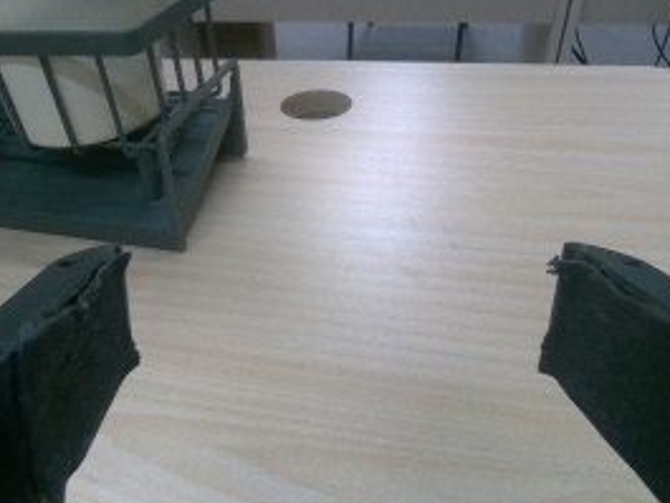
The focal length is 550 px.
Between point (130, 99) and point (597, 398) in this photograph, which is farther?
point (130, 99)

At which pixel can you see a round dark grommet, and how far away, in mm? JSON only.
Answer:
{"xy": [319, 104], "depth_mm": 388}

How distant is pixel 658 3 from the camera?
4.600 ft

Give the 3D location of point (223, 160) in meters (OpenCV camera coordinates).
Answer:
(-0.068, -0.055, 0.328)

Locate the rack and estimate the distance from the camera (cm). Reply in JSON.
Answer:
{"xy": [44, 193], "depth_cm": 27.1}

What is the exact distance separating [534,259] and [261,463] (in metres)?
0.150

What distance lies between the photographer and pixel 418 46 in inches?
89.93

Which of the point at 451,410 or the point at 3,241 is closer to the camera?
the point at 451,410

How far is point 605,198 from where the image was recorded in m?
0.290

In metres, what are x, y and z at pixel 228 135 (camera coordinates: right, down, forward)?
(-0.063, -0.069, 0.321)

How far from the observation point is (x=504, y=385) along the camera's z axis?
0.200 meters

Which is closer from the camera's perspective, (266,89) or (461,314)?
(461,314)

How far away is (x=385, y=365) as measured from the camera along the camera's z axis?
8.14 inches

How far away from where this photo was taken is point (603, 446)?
18.2 cm

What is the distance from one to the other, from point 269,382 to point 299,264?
67 millimetres

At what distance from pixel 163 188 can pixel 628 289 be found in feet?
0.735

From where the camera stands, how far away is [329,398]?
0.196 m

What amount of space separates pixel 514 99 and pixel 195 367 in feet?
0.958

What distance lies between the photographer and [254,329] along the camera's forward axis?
0.220 metres
